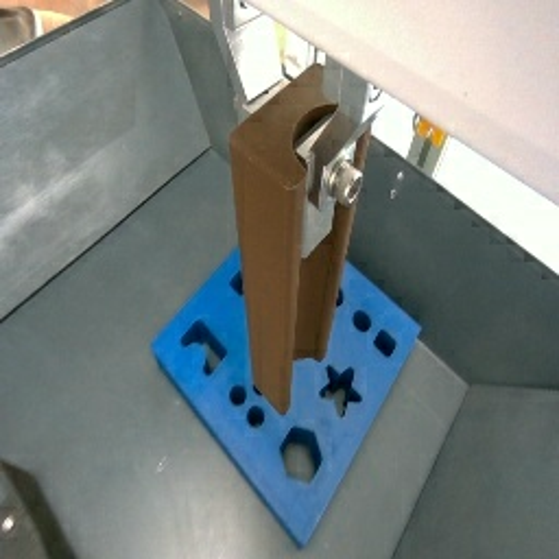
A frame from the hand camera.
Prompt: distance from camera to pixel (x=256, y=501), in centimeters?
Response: 37.2

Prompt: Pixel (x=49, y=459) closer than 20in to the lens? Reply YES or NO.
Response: YES

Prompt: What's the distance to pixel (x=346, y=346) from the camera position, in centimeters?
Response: 39.7

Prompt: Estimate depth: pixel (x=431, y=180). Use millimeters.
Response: 381

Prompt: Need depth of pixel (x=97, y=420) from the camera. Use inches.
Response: 15.9

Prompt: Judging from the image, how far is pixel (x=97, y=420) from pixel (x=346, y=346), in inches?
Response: 11.9

